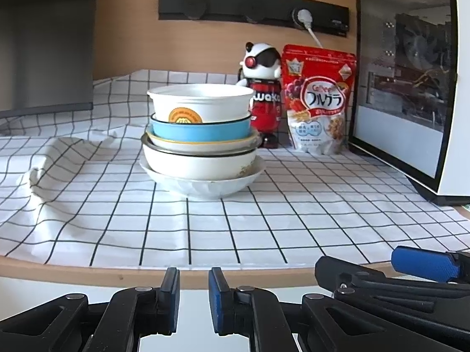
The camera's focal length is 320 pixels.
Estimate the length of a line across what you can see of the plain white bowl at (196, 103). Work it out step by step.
Real size: about 12.3 cm
Edges: (153, 103), (249, 103)
Size in pixels = 249 - 153 = 96 px
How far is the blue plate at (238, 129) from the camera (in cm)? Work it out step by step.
Real size: about 12.9 cm
Edges: (152, 129), (250, 129)
Size in pixels = 250 - 152 = 98 px
Distance from the camera = focal length * real size / size in pixels = 320 * 12.9 / 98 = 42.1 cm
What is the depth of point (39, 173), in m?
0.478
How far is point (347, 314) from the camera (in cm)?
8.1
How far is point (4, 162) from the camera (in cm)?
49.8
